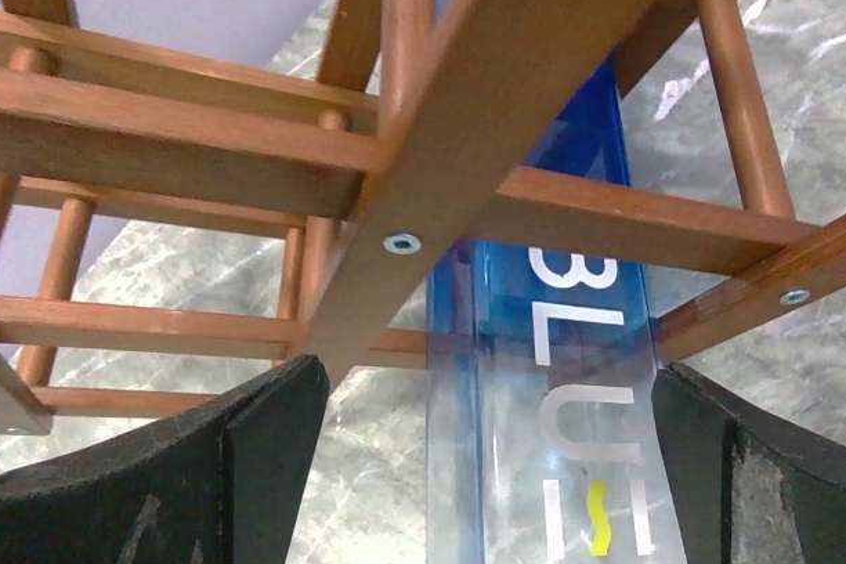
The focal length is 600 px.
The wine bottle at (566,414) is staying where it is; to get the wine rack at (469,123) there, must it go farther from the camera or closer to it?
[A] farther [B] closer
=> [A]
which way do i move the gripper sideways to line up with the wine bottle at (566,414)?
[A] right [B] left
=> [A]
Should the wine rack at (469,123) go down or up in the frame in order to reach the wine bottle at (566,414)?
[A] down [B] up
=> [A]
